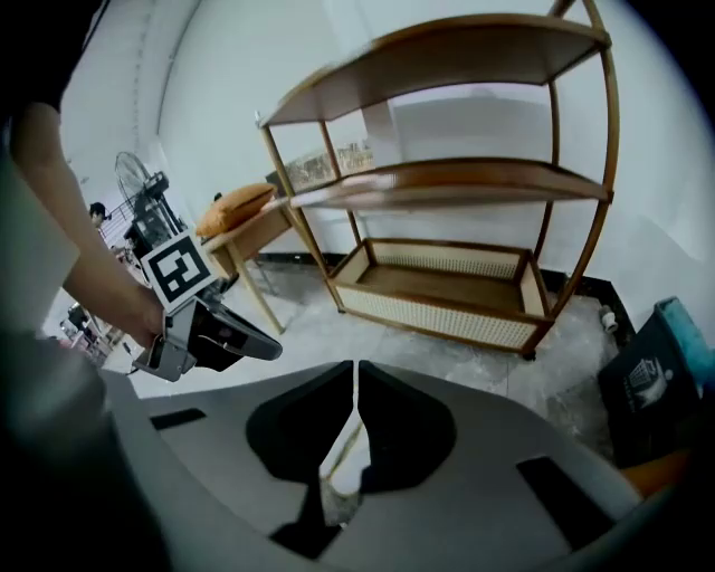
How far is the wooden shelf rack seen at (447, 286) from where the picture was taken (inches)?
22.6 in.
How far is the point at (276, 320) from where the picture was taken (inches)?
26.5 in.
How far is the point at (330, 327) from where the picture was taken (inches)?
25.6 in.
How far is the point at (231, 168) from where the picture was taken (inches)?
41.8 in.
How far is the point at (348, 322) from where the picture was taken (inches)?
25.4 in.
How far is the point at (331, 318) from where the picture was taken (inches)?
26.9 in.
